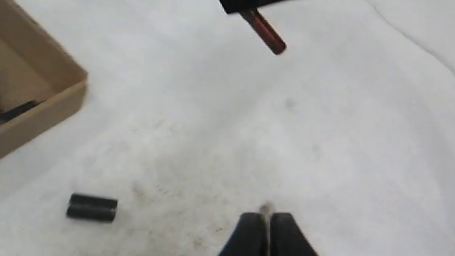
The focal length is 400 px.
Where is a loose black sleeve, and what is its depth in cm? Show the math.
Location: (92, 208)
Endpoints: (90, 220), (93, 196)
Span in the image = √((93 − 90)² + (220 − 196)²) = 24 px
Actual span ≈ 1.8 cm
Depth = focal length × actual span / span in the image = 400 × 1.8 / 24 = 30.0 cm
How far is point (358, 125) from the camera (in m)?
0.506
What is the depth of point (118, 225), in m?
0.314
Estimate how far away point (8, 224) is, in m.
0.283
